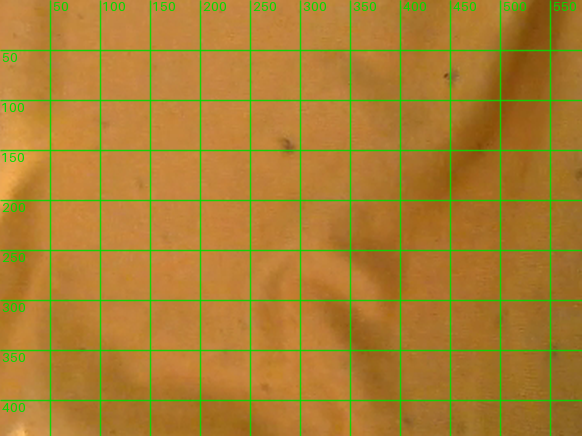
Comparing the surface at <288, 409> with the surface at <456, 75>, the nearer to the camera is the surface at <456, 75>.
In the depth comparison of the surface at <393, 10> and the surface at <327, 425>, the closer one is the surface at <393, 10>.
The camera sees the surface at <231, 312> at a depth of 18.3 cm.
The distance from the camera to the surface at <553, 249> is 13.1 cm.
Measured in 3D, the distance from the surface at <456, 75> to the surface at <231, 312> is 9.0 cm.
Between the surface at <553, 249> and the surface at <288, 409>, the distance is 8.8 cm.
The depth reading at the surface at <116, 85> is 18.8 cm.
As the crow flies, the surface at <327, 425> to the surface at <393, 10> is 10.8 cm.
